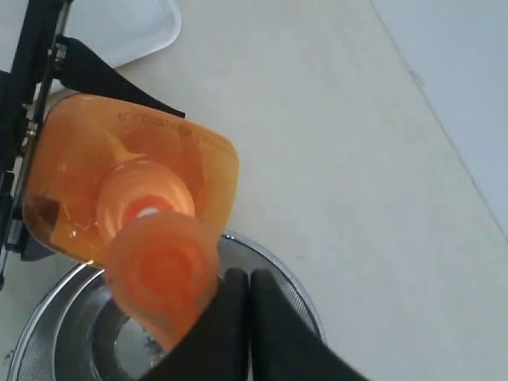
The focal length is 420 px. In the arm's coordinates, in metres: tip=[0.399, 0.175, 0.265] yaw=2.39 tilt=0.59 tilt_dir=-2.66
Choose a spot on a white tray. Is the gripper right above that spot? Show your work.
White tray: pixel (125, 30)
Spot straight below the gripper: (183, 278)
Error right in the image ~ -0.061 m
Error up in the image ~ 0.224 m
Image right, in the arm's axes = (cos(yaw), sin(yaw)) = (cos(2.39), sin(2.39)) = (-0.731, 0.683)
Image up, in the arm's axes = (-sin(yaw), cos(yaw)) = (-0.683, -0.731)
Move = error right * image right + error up * image up = -0.061 * (-0.731, 0.683) + 0.224 * (-0.683, -0.731) = (-0.108, -0.205) m
New position = tip + move = (0.399, 0.175) + (-0.108, -0.205) = (0.291, -0.030) m
Distance to move = sqrt((-0.108)**2 + (-0.205)**2) = 0.232 m
Lined up (within 0.02 m)? 0.232 >= 0.02, so no
